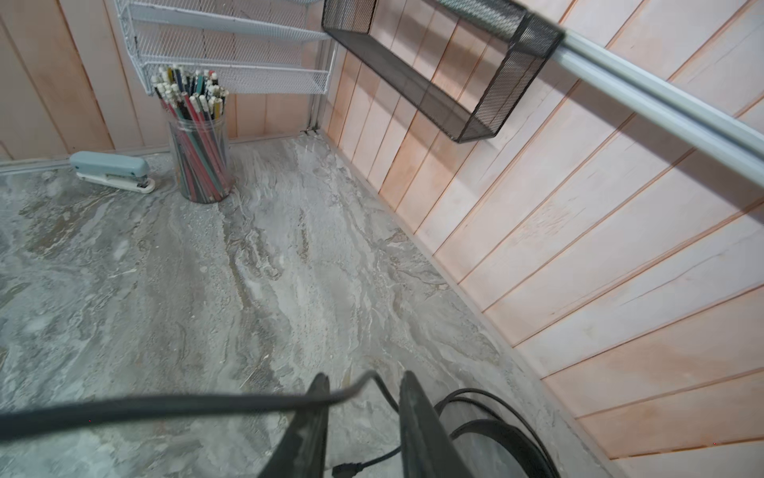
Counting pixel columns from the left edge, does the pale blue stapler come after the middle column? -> no
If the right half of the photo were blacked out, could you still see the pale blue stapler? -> yes
